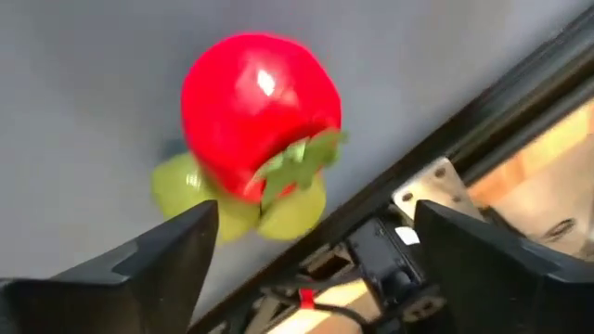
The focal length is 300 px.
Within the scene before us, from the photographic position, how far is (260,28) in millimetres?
150

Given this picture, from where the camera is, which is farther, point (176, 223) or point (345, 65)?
point (345, 65)

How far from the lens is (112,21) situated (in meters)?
0.127

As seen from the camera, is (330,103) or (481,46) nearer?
(330,103)

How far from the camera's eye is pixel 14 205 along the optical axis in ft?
0.541

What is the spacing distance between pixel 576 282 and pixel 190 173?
0.147m

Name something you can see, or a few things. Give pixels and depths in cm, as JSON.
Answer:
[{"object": "red fruit", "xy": [261, 115], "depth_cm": 11.2}, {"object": "raised black rail", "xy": [483, 122], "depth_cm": 23.5}]

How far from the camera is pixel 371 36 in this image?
0.172m

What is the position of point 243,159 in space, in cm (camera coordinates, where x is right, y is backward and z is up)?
(-2.1, -11.8, 0.3)

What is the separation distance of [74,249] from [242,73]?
0.585ft

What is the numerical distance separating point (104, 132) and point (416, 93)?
0.637ft

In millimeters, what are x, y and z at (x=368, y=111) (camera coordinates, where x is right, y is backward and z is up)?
(49, -206, 38)

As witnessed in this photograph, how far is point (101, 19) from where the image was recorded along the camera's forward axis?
0.413ft

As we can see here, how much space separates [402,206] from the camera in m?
0.242

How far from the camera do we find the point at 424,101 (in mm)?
217

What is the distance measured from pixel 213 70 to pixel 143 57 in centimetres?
5.3

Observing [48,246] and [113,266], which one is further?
[48,246]

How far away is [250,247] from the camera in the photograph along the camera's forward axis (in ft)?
0.845
